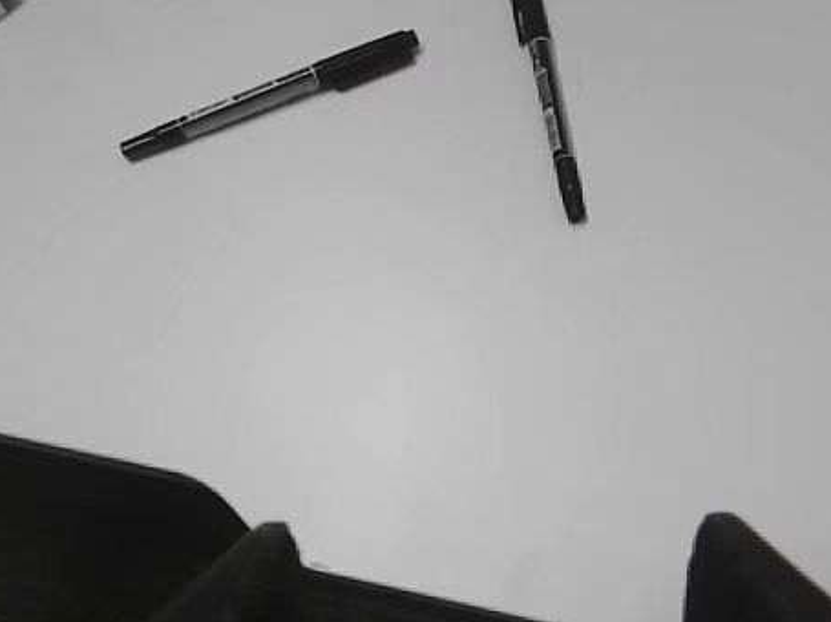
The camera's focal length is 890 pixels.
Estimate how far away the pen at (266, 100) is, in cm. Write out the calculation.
Actual size ≈ 13.6 cm
Opposite edges: (125, 156), (416, 42)
Size in pixels = √((416 − 125)² + (156 − 42)²) = 313 px
Distance = focal length × actual size ÷ size in pixels = 890 × 13.6 ÷ 313 = 38.7 cm
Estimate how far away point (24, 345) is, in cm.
36.1
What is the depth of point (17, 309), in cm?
36.7
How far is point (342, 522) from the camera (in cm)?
32.8
